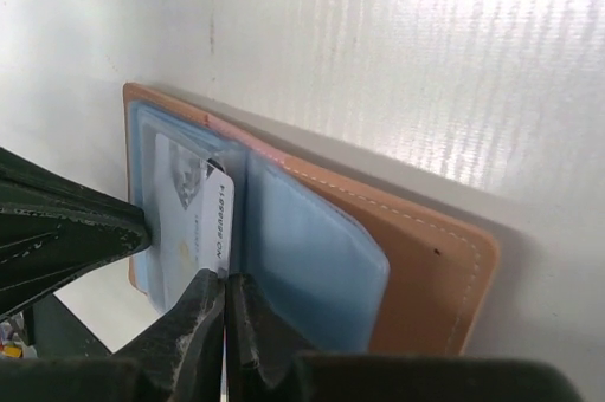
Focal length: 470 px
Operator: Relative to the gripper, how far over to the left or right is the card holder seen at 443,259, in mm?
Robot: Right 51 millimetres.
